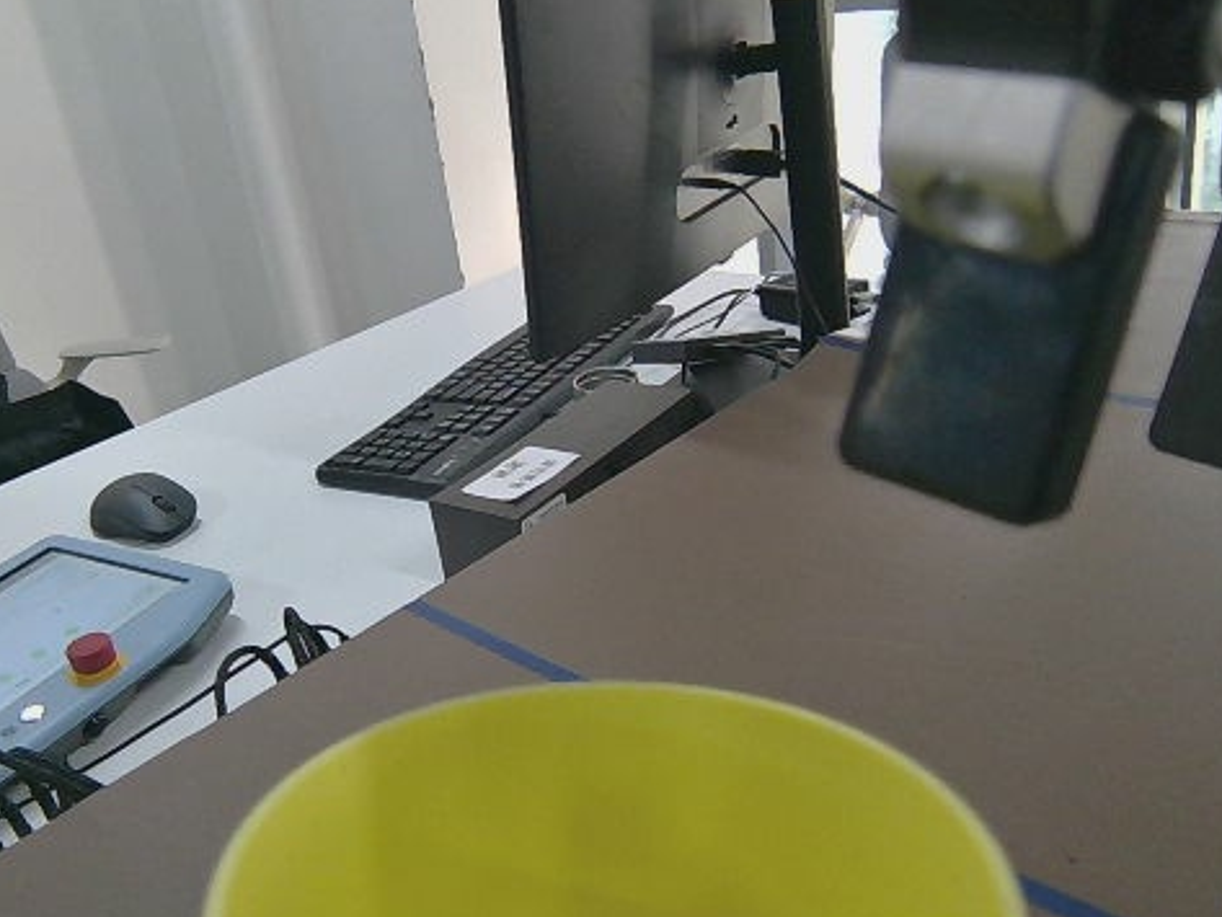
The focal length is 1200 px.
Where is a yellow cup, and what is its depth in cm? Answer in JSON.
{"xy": [595, 887], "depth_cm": 14.1}
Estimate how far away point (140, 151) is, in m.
2.344
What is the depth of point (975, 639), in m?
0.538
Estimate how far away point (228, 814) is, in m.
0.507
